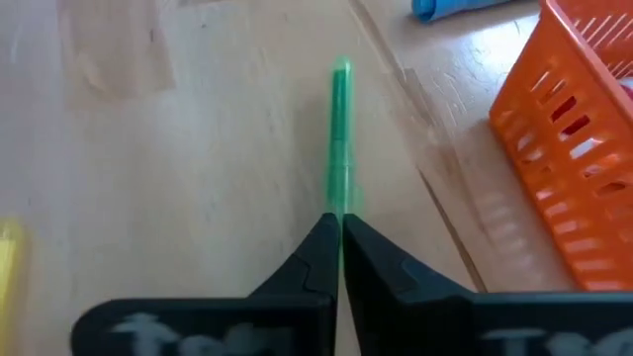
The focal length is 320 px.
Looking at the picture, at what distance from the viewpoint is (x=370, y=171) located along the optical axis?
13.4cm

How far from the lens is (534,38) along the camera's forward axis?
108 mm

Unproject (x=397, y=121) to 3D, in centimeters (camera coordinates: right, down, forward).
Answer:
(3.7, -2.4, 14.5)

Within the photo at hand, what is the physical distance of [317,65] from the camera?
15.2 centimetres

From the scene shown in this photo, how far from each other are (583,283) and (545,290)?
0.01m

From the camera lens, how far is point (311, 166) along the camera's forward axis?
0.13m

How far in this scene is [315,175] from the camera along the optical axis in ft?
0.43

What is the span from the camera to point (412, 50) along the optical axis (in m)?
0.16

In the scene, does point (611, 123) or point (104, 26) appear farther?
point (104, 26)

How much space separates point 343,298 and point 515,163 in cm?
9.4

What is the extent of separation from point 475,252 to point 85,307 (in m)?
0.14

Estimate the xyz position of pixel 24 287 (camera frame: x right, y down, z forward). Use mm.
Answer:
(-95, 36, 104)

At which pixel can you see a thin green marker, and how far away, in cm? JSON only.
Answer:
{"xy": [340, 138], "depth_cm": 13.4}

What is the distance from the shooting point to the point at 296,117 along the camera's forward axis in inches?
5.51

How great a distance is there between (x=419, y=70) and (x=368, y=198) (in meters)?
0.07

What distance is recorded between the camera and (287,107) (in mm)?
141

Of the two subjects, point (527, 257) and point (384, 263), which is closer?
point (384, 263)
